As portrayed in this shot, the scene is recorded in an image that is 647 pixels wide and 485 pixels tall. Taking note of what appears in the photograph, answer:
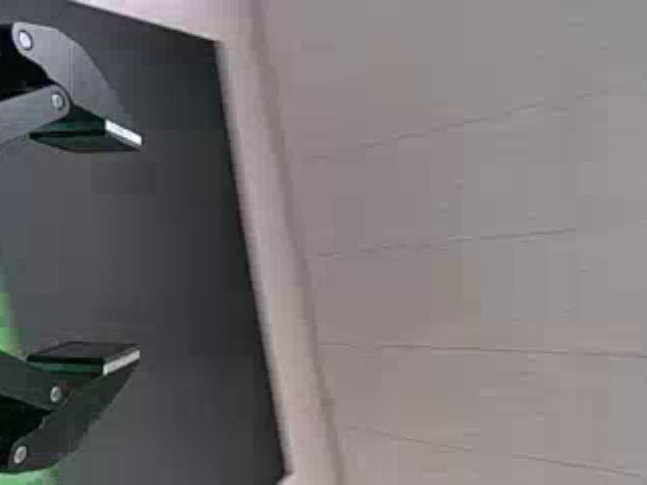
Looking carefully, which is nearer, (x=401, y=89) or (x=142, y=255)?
(x=142, y=255)

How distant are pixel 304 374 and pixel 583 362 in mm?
769

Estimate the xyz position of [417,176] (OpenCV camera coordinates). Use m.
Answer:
(0.248, -0.173, 1.152)

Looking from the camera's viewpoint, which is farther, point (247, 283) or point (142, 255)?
point (247, 283)

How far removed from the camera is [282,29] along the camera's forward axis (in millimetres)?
1282

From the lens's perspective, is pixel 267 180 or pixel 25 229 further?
pixel 267 180

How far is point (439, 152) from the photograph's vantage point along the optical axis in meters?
1.111

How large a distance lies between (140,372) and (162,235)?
0.287m

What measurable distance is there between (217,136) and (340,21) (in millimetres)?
468

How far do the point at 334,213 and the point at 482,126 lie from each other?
0.473 m

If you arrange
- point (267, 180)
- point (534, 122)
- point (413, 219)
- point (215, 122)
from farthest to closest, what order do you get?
point (267, 180) → point (413, 219) → point (215, 122) → point (534, 122)

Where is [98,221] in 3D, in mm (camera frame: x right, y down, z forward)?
(-426, -40, 822)

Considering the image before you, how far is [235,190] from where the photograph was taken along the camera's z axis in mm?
1135

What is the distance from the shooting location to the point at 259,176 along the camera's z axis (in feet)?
4.228

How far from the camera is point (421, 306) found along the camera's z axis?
121.2 cm

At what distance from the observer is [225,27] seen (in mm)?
1220

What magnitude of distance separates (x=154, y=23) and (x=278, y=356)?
92.2 cm

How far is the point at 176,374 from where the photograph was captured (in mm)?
949

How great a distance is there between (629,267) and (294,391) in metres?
0.934

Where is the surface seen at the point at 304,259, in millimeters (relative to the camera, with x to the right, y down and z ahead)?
(-61, 55, 1388)

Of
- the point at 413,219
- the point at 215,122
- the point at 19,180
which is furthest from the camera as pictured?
the point at 413,219

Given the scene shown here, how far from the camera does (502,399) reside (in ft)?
3.739

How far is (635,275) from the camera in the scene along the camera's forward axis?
0.940 metres
